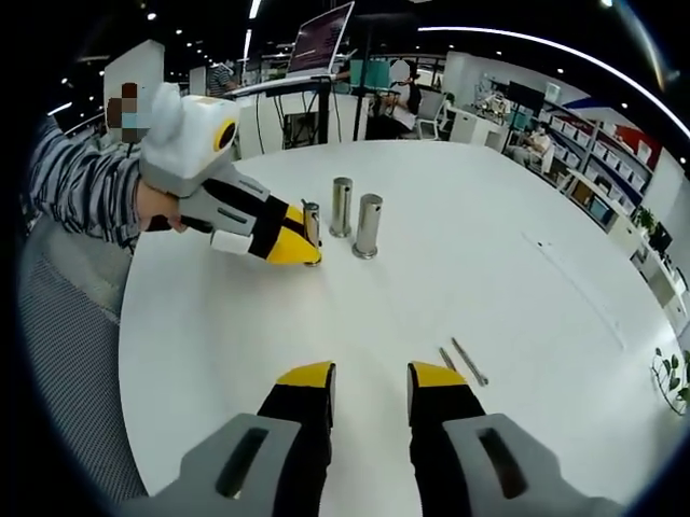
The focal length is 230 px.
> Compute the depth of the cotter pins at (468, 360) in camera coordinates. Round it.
Roughly 16 centimeters from the viewpoint.
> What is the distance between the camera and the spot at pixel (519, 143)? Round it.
Close to 294 centimeters.
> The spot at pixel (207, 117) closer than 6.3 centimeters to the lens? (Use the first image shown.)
nope
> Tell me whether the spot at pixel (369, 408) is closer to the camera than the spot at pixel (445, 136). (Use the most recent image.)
yep
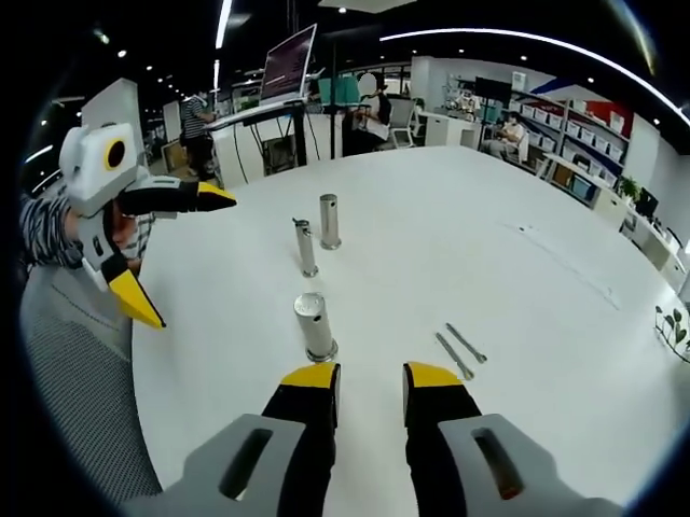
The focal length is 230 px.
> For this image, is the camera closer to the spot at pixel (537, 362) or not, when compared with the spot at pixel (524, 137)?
yep
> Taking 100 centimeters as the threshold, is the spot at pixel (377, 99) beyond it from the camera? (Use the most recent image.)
yep
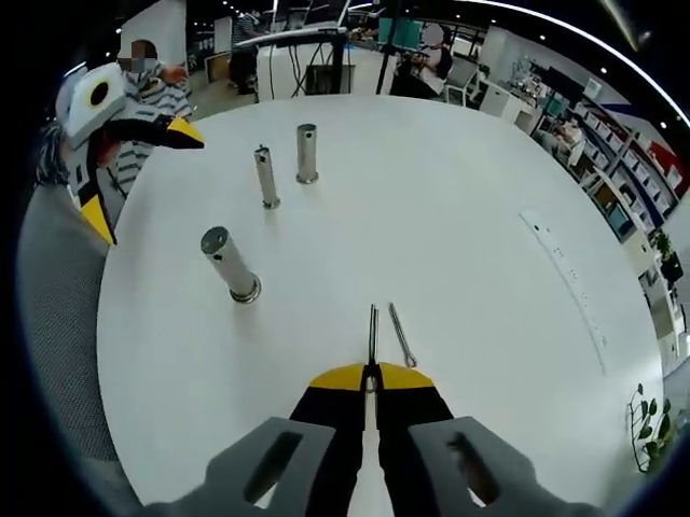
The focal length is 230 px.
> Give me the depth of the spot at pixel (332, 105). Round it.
Estimated at 39 centimeters.
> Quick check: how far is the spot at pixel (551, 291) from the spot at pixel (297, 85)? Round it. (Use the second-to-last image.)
About 71 centimeters apart.
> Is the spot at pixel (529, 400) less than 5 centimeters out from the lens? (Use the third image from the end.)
nope
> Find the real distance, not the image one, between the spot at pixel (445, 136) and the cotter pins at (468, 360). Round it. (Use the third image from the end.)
About 384 centimeters, straight-line.
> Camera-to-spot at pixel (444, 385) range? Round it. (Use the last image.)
Somewhere near 15 centimeters.
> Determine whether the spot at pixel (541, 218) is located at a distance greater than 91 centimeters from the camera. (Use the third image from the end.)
nope
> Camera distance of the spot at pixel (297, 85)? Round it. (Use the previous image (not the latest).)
Close to 46 centimeters.
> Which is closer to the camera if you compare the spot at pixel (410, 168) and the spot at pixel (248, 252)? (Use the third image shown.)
It's the spot at pixel (248, 252).
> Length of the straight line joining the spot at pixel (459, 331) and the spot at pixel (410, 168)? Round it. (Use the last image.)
About 22 centimeters.
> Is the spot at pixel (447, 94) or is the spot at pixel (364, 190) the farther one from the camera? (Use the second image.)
I think the spot at pixel (447, 94).
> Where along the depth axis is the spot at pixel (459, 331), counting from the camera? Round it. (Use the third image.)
About 17 centimeters from the camera.
